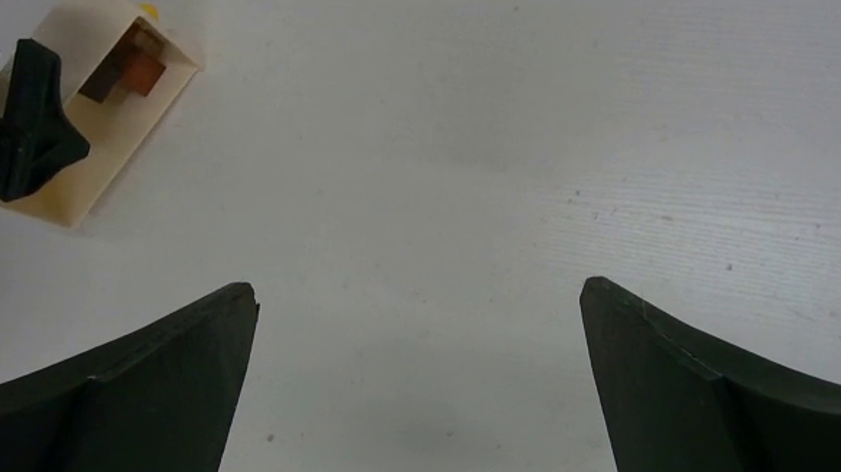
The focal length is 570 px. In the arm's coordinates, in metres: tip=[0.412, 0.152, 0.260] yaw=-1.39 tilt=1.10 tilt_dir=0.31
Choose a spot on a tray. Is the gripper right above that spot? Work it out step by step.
Tray: at (94, 158)
Going straight down, the gripper lands at: (518, 320)
Offset right in the image ≈ -0.323 m
Offset up in the image ≈ 0.129 m
Image right, in the arm's axes = (cos(yaw), sin(yaw)) = (cos(-1.39), sin(-1.39)) = (0.180, -0.984)
Image up, in the arm's axes = (-sin(yaw), cos(yaw)) = (0.984, 0.180)
Move = offset right * image right + offset up * image up = -0.323 * (0.180, -0.984) + 0.129 * (0.984, 0.180) = (0.069, 0.341) m
Goal = tip + move = (0.412, 0.152) + (0.069, 0.341) = (0.481, 0.493) m
Distance to move = sqrt(0.069^2 + 0.341^2) = 0.348 m
Lined up (within 0.02 m)? 0.348 >= 0.02, so no
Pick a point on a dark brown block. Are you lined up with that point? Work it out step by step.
Dark brown block: at (109, 78)
Going straight down, the gripper lands at: (518, 320)
Offset right in the image ≈ -0.304 m
Offset up in the image ≈ 0.188 m
Image right, in the arm's axes = (cos(yaw), sin(yaw)) = (cos(-1.39), sin(-1.39)) = (0.180, -0.984)
Image up, in the arm's axes = (-sin(yaw), cos(yaw)) = (0.984, 0.180)
Move = offset right * image right + offset up * image up = -0.304 * (0.180, -0.984) + 0.188 * (0.984, 0.180) = (0.130, 0.333) m
Goal = tip + move = (0.412, 0.152) + (0.130, 0.333) = (0.542, 0.485) m
Distance to move = sqrt(0.130^2 + 0.333^2) = 0.357 m
Lined up (within 0.02 m)? 0.357 >= 0.02, so no
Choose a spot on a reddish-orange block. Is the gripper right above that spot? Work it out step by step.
Reddish-orange block: at (148, 71)
Going straight down, the gripper lands at: (518, 320)
Offset right in the image ≈ -0.278 m
Offset up in the image ≈ 0.195 m
Image right, in the arm's axes = (cos(yaw), sin(yaw)) = (cos(-1.39), sin(-1.39)) = (0.180, -0.984)
Image up, in the arm's axes = (-sin(yaw), cos(yaw)) = (0.984, 0.180)
Move = offset right * image right + offset up * image up = -0.278 * (0.180, -0.984) + 0.195 * (0.984, 0.180) = (0.142, 0.309) m
Goal = tip + move = (0.412, 0.152) + (0.142, 0.309) = (0.554, 0.461) m
Distance to move = sqrt(0.142^2 + 0.309^2) = 0.340 m
Lined up (within 0.02 m)? 0.340 >= 0.02, so no
